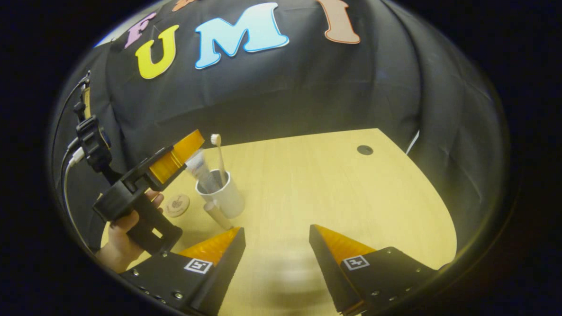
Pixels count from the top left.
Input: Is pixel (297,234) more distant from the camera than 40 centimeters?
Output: No.
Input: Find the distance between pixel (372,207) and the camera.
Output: 27.6 centimeters.
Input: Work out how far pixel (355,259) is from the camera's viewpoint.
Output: 6.7 centimeters.
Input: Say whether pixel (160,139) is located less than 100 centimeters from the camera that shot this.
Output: Yes.
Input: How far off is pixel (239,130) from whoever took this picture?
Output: 57.5 centimeters.
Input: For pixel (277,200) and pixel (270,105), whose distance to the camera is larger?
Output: Pixel (270,105).
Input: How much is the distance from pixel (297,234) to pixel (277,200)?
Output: 11.0 centimeters.
